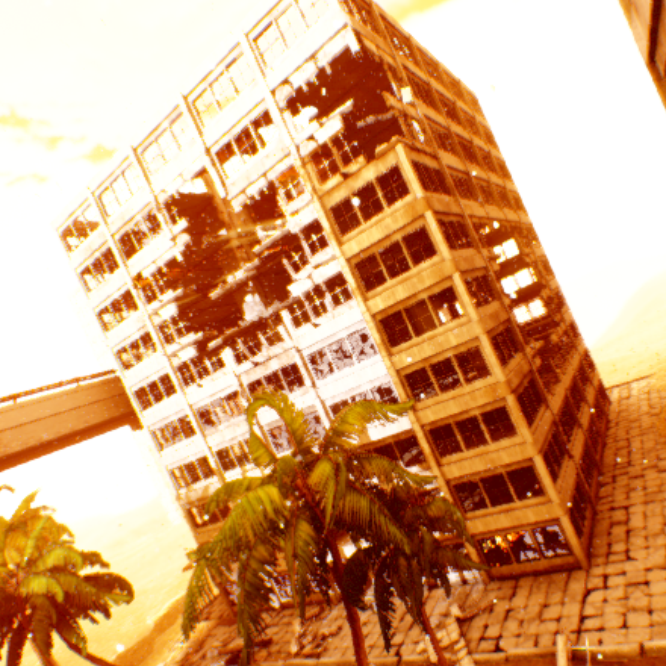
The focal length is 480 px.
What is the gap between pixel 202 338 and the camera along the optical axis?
1216 inches

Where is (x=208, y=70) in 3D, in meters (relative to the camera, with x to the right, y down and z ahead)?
(-6.27, -13.55, 26.80)

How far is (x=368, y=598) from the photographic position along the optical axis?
27.3 metres

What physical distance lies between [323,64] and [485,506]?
22.4m

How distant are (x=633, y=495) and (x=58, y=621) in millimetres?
31097

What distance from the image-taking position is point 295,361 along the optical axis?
2689cm

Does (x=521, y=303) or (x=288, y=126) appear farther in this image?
(x=521, y=303)

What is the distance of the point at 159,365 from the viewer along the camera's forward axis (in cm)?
3332

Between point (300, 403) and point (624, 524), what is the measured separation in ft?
58.9

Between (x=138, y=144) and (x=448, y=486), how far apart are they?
2628 centimetres

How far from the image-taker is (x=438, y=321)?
22.3m

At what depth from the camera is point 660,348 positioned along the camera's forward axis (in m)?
54.3

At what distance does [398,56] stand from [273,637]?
33727mm

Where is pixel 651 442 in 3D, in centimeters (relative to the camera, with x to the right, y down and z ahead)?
(2097, 721, 2931)

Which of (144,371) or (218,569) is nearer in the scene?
(218,569)

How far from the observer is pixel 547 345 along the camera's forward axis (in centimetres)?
3616

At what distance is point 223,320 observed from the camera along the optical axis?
144ft

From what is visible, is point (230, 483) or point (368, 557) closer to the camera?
point (230, 483)

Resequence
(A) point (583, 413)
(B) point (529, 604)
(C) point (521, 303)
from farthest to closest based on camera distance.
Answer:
(C) point (521, 303) > (A) point (583, 413) > (B) point (529, 604)

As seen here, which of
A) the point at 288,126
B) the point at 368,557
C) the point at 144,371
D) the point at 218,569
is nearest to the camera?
the point at 218,569

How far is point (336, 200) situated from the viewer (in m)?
24.1

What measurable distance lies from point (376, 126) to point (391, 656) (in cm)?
2618

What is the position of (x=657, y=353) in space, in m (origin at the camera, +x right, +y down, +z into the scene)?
(38.31, 2.40, 52.97)
